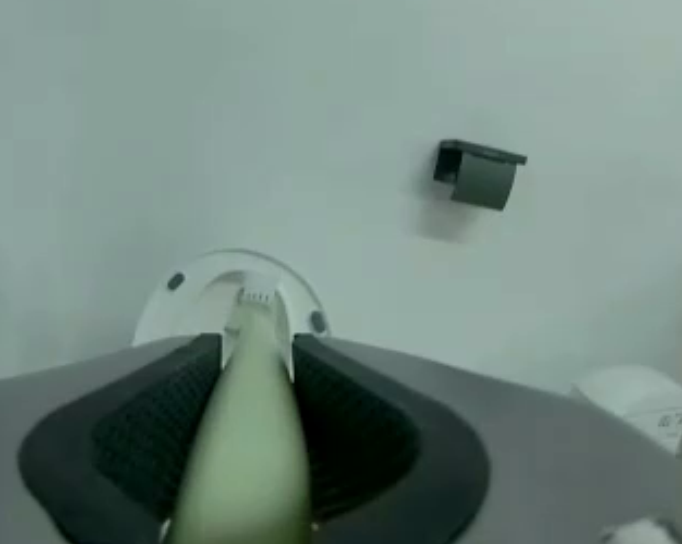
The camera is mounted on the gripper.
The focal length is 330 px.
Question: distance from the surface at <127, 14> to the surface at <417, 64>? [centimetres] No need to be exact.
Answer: 82 centimetres

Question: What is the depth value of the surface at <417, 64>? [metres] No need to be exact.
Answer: 0.69 metres

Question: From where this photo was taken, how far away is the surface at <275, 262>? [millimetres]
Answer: 553 millimetres

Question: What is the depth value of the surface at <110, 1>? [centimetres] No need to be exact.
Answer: 57 centimetres

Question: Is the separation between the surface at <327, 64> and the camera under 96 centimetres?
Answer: yes

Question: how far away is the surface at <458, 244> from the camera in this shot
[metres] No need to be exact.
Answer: 0.85 metres

